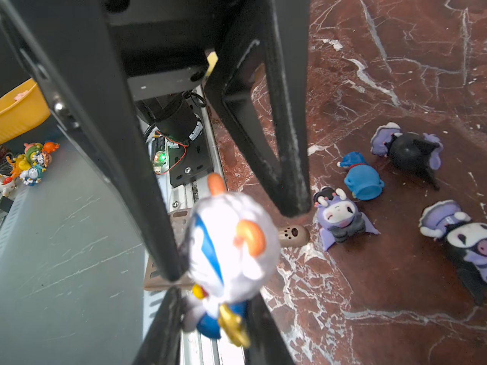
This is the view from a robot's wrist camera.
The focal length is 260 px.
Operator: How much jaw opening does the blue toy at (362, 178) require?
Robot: About 30 mm.
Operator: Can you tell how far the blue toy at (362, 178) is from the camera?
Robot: About 252 mm.
